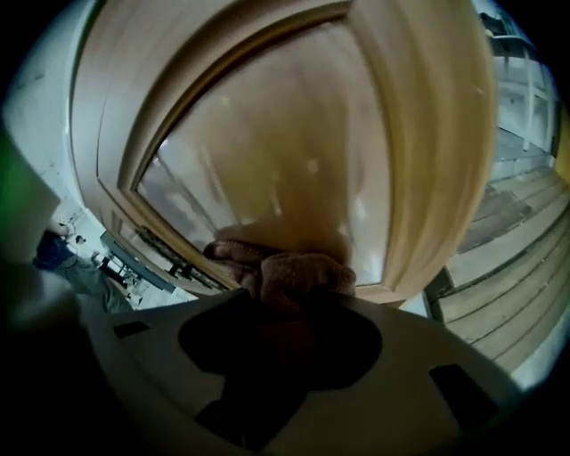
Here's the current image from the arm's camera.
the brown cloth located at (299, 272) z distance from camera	8.4 cm
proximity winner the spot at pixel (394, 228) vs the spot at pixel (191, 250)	The spot at pixel (394, 228)
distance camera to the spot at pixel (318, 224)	7.5 cm
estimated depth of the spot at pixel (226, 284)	17.1 cm
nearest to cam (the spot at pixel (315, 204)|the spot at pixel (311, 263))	The spot at pixel (315, 204)
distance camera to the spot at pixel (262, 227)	8.3 cm
